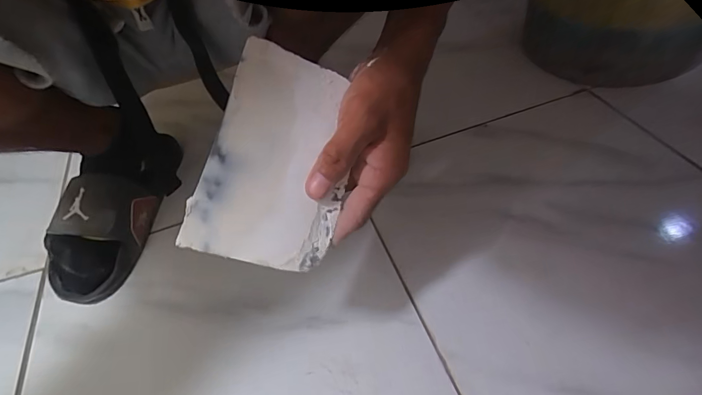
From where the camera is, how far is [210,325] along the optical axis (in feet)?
1.325

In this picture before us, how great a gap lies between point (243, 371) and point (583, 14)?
1.948 feet

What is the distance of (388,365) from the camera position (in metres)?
0.356

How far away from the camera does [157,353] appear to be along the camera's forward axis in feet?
1.281

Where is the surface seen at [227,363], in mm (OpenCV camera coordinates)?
(-123, 165, 379)

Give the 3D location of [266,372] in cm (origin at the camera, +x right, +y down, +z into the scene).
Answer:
(-8.2, 16.9, 36.7)

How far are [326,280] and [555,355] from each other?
9.30 inches

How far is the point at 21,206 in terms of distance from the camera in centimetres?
53.8

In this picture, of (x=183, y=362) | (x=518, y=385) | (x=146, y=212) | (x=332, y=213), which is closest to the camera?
(x=332, y=213)

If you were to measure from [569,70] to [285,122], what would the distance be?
0.476 meters

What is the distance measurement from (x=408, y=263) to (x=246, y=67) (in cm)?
38.3

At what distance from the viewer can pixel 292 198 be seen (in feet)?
0.845

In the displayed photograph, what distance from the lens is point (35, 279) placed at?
1.507 feet

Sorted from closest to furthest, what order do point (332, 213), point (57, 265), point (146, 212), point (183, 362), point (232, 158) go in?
point (232, 158), point (332, 213), point (183, 362), point (57, 265), point (146, 212)

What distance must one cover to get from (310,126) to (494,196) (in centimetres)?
30.4

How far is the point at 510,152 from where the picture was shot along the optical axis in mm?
495

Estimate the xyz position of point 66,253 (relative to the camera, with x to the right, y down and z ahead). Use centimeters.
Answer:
(-31.9, 6.3, 42.8)

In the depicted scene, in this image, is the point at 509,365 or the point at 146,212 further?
the point at 146,212

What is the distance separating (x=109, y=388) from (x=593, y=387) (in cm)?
45.6

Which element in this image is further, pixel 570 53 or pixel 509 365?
pixel 570 53

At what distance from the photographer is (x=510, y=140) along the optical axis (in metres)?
0.501

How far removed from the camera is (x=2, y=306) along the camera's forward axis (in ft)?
1.441

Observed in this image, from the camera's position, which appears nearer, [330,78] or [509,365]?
[330,78]
